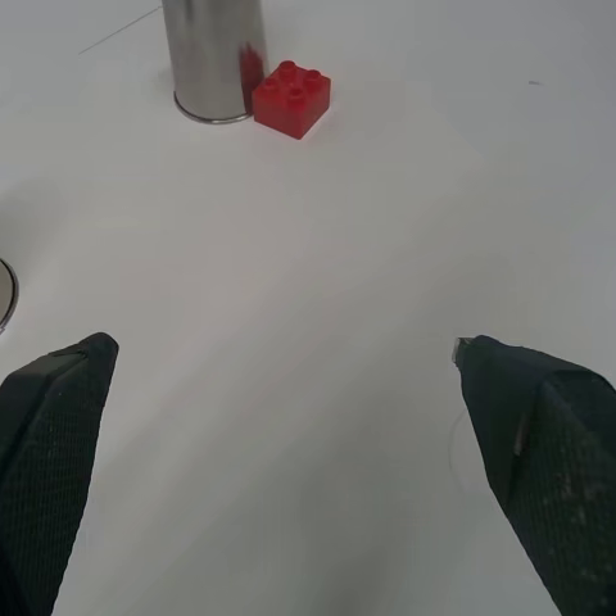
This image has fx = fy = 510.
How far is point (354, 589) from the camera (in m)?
0.14
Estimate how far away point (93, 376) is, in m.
0.09
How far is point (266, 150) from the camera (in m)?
0.26
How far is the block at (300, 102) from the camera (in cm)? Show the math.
Actual size ≈ 3.5 cm
Edges: (260, 84), (323, 112)
Size in the image = √((323 - 260)² + (112 - 84)²) = 69 px
Distance from the camera = focal length × actual size / size in the image = 510 × 3.5 / 69 = 25.9 cm
